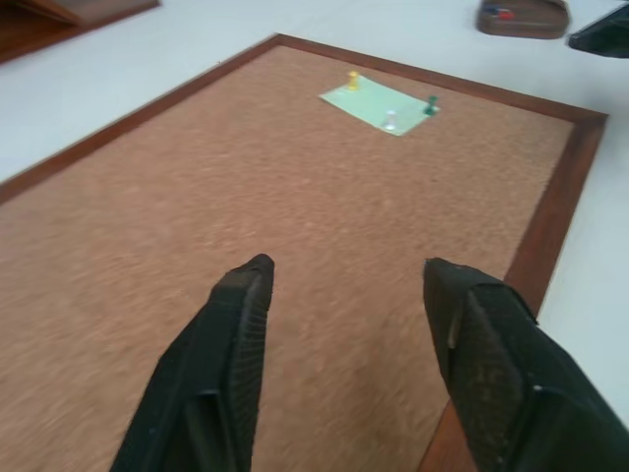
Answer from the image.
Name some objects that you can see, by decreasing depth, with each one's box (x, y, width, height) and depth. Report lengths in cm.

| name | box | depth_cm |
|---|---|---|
| brown tray | [477, 0, 93, 39] | 38.1 |
| yellow push pin | [348, 71, 12, 19] | 31.0 |
| green paper note | [320, 76, 110, 60] | 29.2 |
| green push pin | [424, 95, 13, 21] | 28.1 |
| clear push pin | [382, 110, 14, 21] | 27.1 |
| framed cork board | [0, 34, 606, 438] | 20.3 |
| brown wooden frame | [0, 34, 607, 438] | 18.1 |

